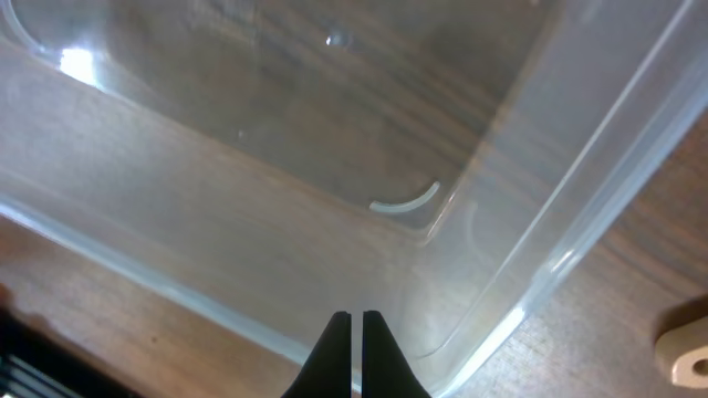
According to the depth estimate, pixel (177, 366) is 28.8 cm from the camera.
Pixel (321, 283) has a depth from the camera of 22.9 cm.
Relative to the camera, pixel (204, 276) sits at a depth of 24.9 cm.
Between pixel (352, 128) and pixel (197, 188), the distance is 10.8 cm.
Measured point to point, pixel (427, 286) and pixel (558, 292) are 7.1 cm apart.
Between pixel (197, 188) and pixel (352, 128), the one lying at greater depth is pixel (197, 188).
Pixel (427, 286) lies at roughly 21.3 cm from the camera.
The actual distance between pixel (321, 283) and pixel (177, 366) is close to 15.7 cm.
